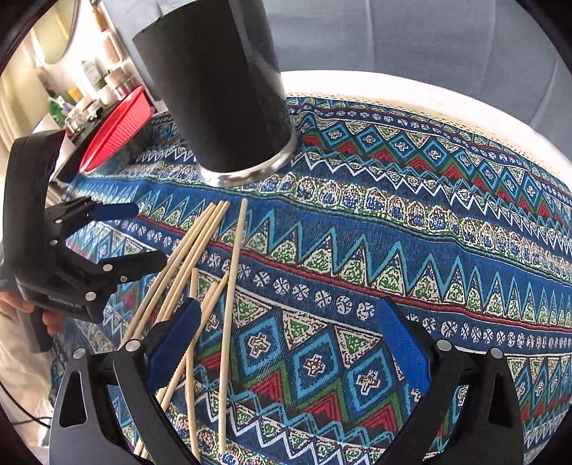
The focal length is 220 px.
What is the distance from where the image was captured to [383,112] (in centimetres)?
21.8

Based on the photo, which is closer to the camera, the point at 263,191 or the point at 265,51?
the point at 265,51

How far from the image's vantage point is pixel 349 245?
0.149m

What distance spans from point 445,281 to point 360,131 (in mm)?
172

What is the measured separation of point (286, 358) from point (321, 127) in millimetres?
224

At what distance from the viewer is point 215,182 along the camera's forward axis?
0.661 feet

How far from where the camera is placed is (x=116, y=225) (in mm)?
212

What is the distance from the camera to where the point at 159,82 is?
113 mm

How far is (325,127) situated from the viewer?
22.0 centimetres

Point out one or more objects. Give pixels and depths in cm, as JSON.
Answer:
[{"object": "black cup", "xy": [222, 100], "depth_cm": 13.1}, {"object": "loose wooden chopsticks", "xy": [232, 281], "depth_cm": 14.9}]

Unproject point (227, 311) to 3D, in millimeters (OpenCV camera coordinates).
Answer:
(-39, 49, 139)

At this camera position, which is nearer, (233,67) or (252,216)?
(233,67)

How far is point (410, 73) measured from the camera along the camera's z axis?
24.6 centimetres

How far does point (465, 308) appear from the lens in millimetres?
107

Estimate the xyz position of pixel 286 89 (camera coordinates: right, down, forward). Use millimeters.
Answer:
(1, -239, 297)

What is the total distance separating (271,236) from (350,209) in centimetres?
6.3

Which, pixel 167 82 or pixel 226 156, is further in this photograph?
pixel 226 156

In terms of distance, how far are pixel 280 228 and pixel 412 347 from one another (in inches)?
4.80
